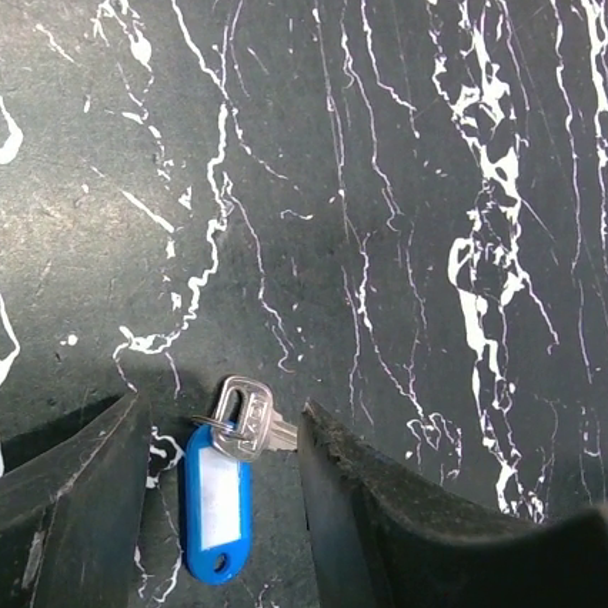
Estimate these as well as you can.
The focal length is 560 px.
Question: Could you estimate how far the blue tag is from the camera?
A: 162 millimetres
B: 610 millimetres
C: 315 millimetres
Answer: A

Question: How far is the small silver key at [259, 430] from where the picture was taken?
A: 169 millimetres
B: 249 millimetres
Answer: A

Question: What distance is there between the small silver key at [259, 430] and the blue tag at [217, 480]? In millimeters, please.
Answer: 19 millimetres

